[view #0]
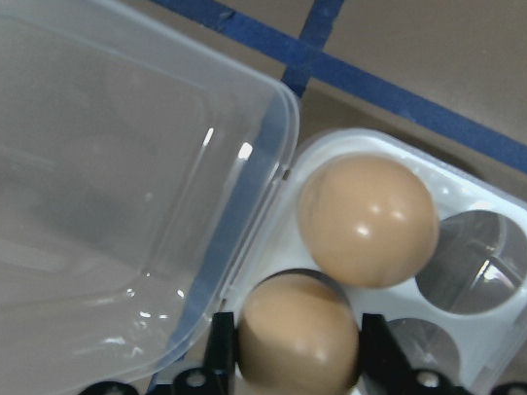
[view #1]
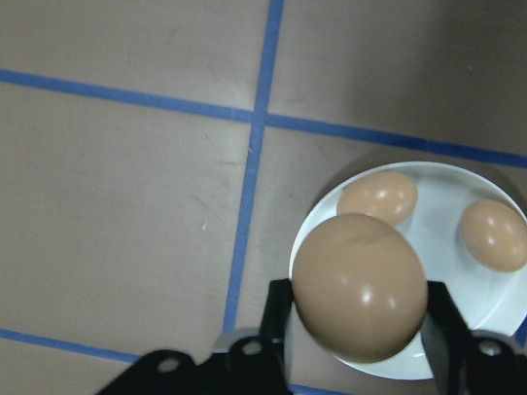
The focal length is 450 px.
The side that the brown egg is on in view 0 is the right.
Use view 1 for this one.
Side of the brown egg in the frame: right.
